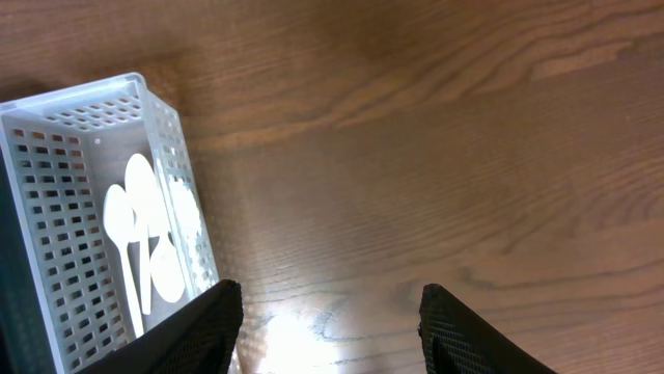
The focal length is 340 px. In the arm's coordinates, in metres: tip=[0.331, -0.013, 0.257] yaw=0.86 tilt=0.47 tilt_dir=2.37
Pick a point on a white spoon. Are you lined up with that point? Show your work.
White spoon: pixel (118, 216)
Where the gripper would land: (322, 227)
Error right in the image: about -0.213 m
Error up in the image: about 0.012 m
Image right, in the arm's axes = (cos(yaw), sin(yaw)) = (cos(0.86), sin(0.86)) = (0.652, 0.758)
Image up, in the arm's axes = (-sin(yaw), cos(yaw)) = (-0.758, 0.652)
Move = error right * image right + error up * image up = -0.213 * (0.652, 0.758) + 0.012 * (-0.758, 0.652) = (-0.148, -0.154) m
Target = tip + move = (0.331, -0.013) + (-0.148, -0.154) = (0.183, -0.167) m
Length of the move = sqrt((-0.148)^2 + (-0.154)^2) = 0.214 m
Lined up (within 0.02 m)? 0.214 >= 0.02, so no
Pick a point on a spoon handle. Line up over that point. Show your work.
Spoon handle: pixel (130, 289)
Where the gripper would land: (322, 227)
Error right in the image: about -0.203 m
Error up in the image: about -0.066 m
Image right, in the arm's axes = (cos(yaw), sin(yaw)) = (cos(0.86), sin(0.86)) = (0.652, 0.758)
Image up, in the arm's axes = (-sin(yaw), cos(yaw)) = (-0.758, 0.652)
Move = error right * image right + error up * image up = -0.203 * (0.652, 0.758) + (-0.066) * (-0.758, 0.652) = (-0.082, -0.197) m
Target = tip + move = (0.331, -0.013) + (-0.082, -0.197) = (0.249, -0.210) m
Length of the move = sqrt((-0.082)^2 + (-0.197)^2) = 0.213 m
Lined up already (within 0.02 m)? 0.213 >= 0.02, so no
